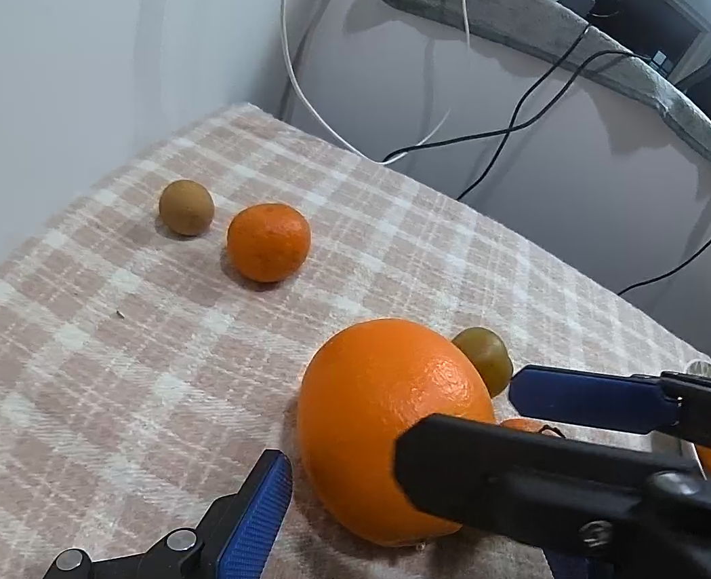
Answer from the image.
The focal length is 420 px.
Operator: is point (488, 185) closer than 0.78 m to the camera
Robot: Yes
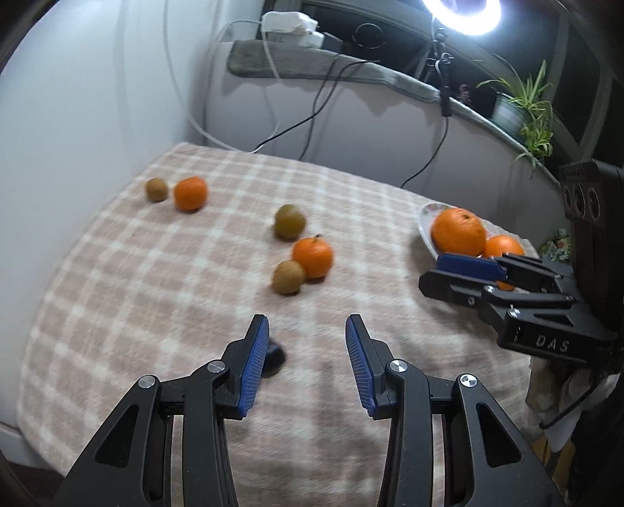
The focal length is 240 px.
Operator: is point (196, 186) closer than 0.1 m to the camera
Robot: No
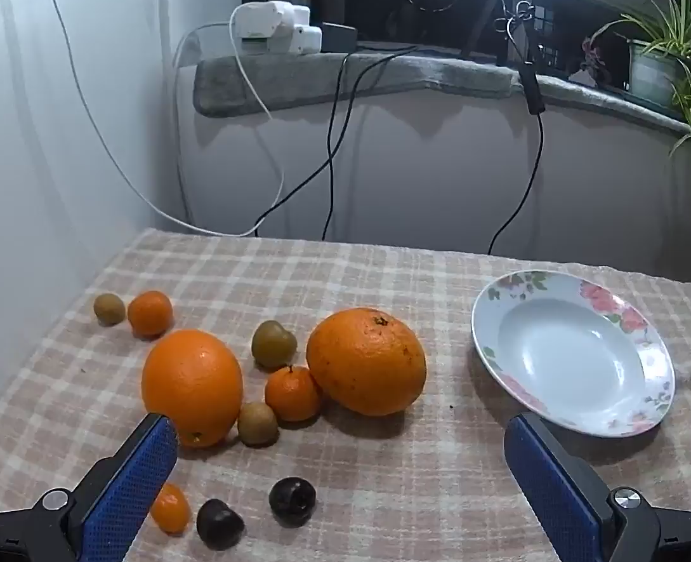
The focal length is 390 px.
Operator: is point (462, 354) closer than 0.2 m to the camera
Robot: No
